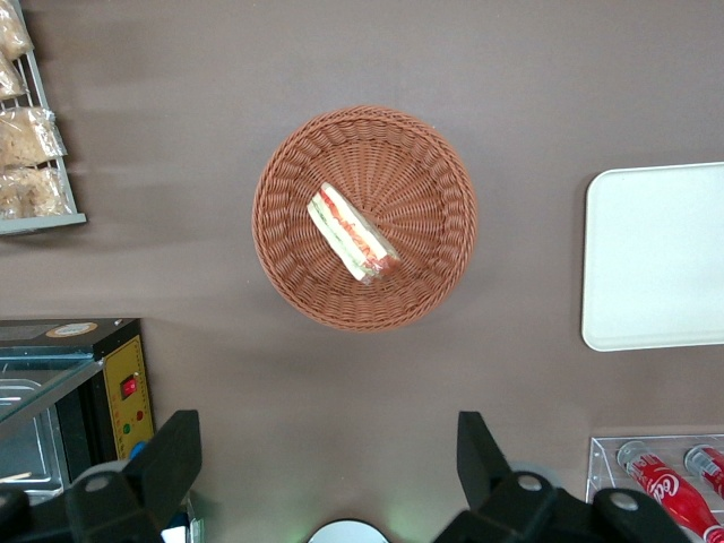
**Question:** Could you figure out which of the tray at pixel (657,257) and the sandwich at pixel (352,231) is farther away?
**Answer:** The tray, it's more distant.

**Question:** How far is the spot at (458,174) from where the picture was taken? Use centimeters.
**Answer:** Roughly 55.5 centimeters.

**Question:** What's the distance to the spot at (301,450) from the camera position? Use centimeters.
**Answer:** It's 70.8 centimeters away.

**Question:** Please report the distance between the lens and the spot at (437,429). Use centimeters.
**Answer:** I'd say 69.6 centimeters.

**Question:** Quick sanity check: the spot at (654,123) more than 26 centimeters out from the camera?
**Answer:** Yes.

